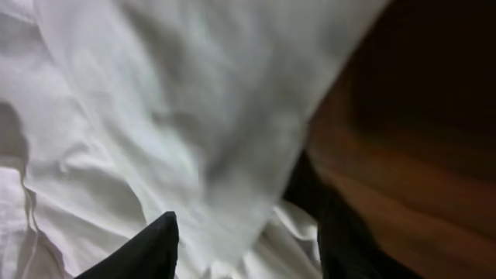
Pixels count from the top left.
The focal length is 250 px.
To bring the jaws onto the T-shirt at [154, 116] vertically in the wrist view, the gripper should travel 0.025 m up.
The side offset from the fingertips to the T-shirt at [154, 116] works out to 0.050 m to the left.
The approach depth from the fingertips to the T-shirt at [154, 116] is about 0.057 m.
